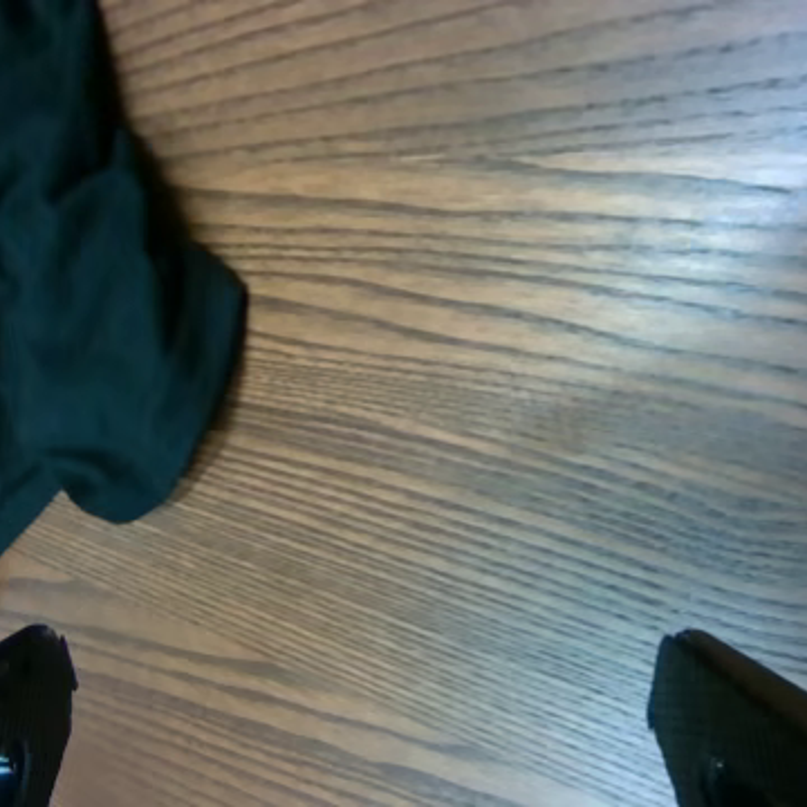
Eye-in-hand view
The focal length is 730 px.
Operator: Along the approach axis only, how far from the fingertips to the black T-shirt at pixel <25, 312>? Report lengths in m.
Robot: 0.175 m.
Operator: How big is the sideways gap from the hand to the black T-shirt at pixel <25, 312>, and which way? Report lengths in m.
Robot: Left by 0.121 m.
